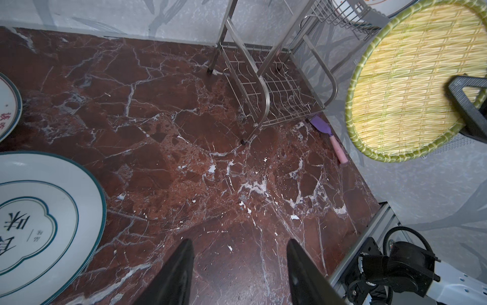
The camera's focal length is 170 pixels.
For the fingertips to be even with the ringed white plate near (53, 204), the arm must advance 135 millimeters.
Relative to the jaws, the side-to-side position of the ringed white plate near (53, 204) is 279 millimeters left.
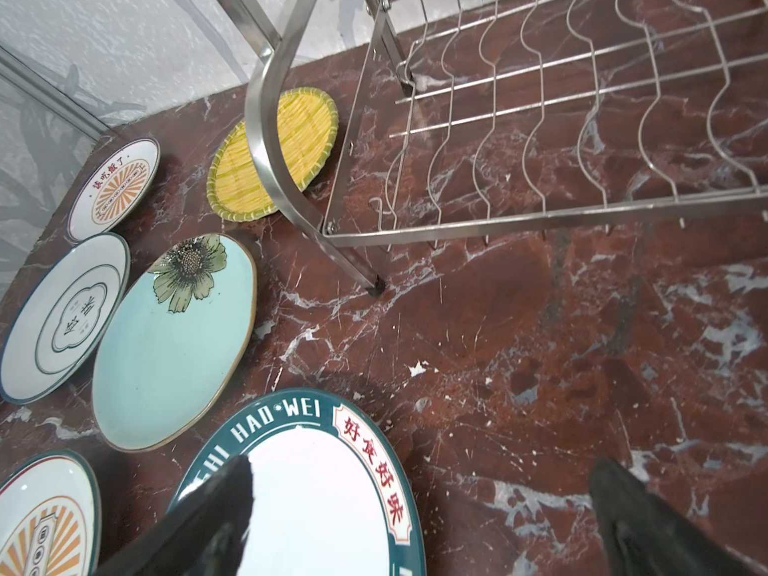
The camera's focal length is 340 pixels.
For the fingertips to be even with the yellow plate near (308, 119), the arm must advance 377 millimeters.
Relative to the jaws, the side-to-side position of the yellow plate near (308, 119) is 124 millimeters left.
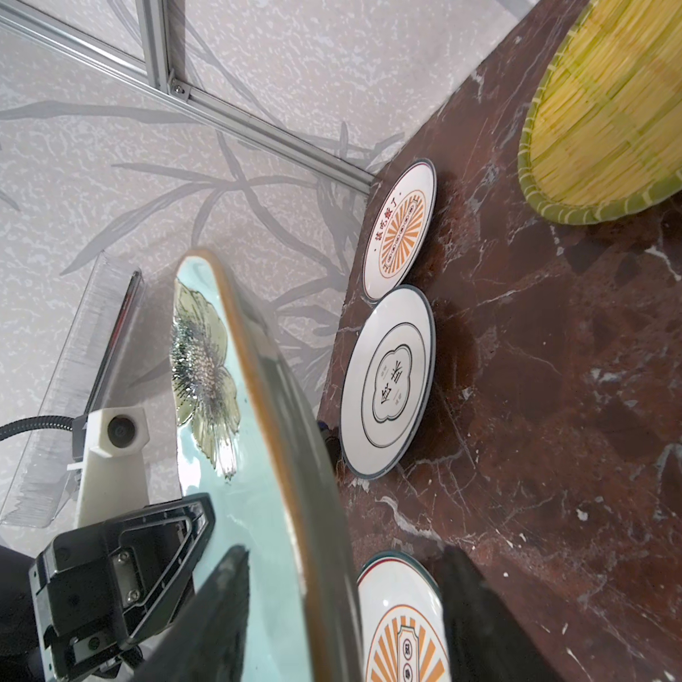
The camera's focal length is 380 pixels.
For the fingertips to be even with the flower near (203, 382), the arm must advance 103 millimeters.
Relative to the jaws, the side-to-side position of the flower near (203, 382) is 66 millimeters left.
